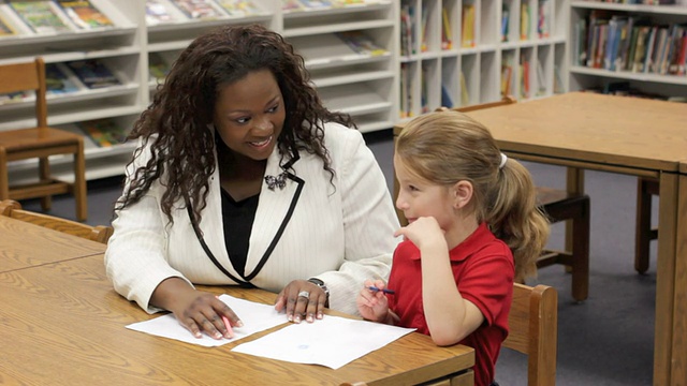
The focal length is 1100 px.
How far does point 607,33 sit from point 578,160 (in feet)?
14.0

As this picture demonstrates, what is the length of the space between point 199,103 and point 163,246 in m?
0.31

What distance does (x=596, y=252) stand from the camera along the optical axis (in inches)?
185

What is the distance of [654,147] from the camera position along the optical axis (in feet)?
10.9

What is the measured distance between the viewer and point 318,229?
2.21 meters

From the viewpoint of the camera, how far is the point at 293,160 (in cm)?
224

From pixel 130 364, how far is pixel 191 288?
0.31 meters

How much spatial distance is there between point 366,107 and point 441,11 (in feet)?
2.95

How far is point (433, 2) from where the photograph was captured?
730 cm

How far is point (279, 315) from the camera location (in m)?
1.97

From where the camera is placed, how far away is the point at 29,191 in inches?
208

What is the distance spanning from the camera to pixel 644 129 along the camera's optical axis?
12.0 ft

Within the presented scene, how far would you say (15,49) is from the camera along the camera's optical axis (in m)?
5.68

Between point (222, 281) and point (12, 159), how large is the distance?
3.13m

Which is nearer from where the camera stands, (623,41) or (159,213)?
(159,213)

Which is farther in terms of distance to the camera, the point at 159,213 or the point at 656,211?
the point at 656,211

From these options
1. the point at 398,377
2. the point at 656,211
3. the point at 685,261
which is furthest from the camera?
the point at 656,211

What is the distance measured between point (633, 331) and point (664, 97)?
3.92 meters

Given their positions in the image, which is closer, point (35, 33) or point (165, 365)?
point (165, 365)

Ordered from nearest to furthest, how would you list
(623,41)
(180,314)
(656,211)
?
(180,314) → (656,211) → (623,41)

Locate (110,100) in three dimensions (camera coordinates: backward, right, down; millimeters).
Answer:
(-6023, -1280, -509)

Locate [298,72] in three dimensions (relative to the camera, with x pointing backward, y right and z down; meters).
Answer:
(-2.21, -0.09, -0.24)

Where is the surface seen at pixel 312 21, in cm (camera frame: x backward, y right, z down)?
(-691, -19, -108)
